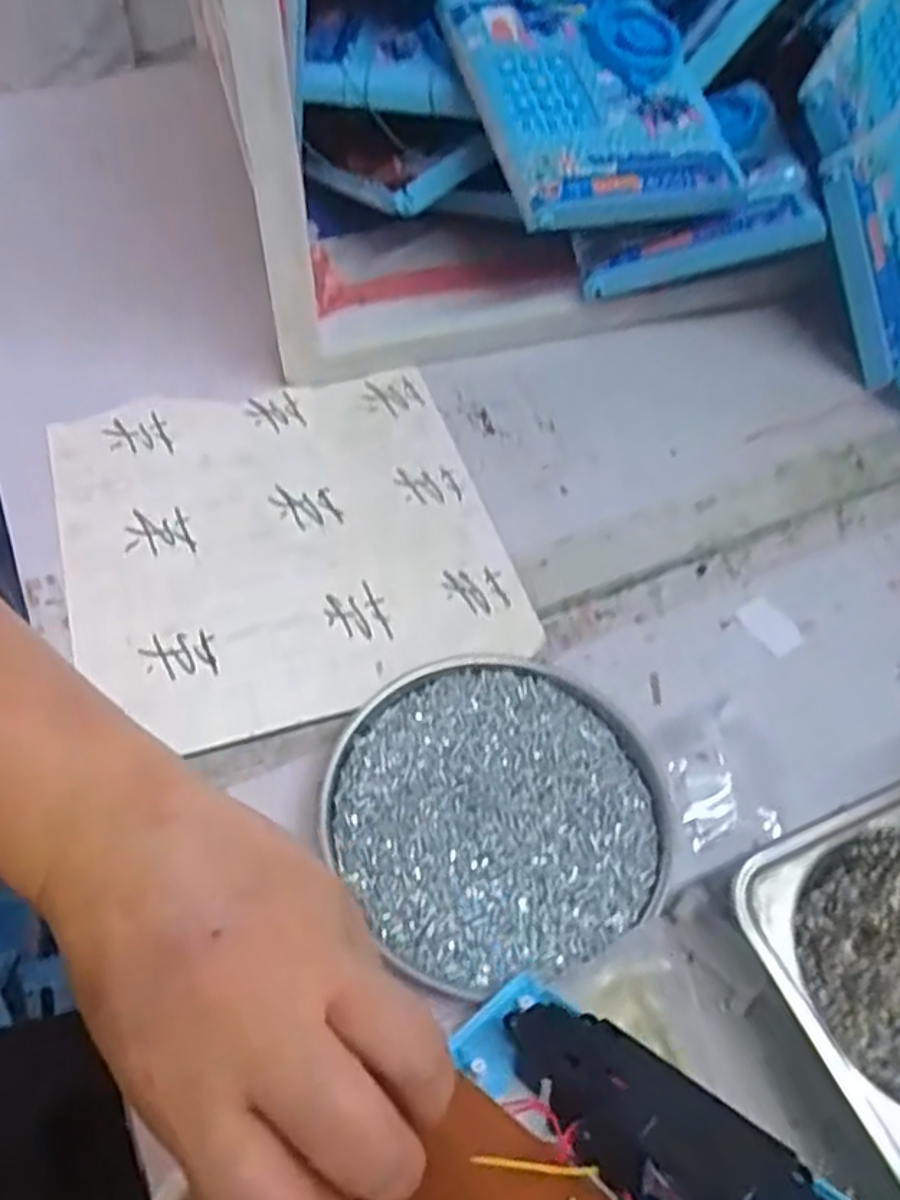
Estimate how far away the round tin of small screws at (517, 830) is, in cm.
35.6
